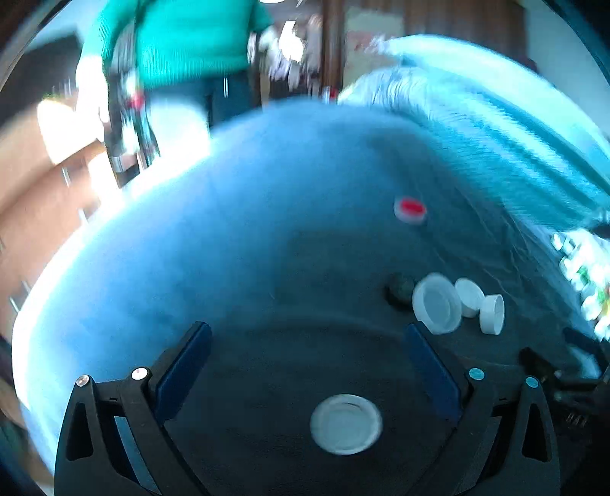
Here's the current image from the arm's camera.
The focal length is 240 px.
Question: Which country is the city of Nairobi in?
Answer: Nairobi is in Kenya.

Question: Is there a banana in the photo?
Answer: No, there is no banana in view.

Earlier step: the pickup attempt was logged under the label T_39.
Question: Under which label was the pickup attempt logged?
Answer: T_39

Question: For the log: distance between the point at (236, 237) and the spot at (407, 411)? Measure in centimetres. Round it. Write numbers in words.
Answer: nineteen centimetres

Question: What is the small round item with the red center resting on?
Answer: It is resting on the dark blue surface.

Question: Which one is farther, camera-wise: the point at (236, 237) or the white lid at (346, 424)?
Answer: the point at (236, 237)

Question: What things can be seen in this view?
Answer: Bottle caps, dark cloth-like surface, shiny light-blue material, gripper fingers, person in green

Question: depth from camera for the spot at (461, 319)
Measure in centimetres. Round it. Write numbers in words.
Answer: fifteen centimetres

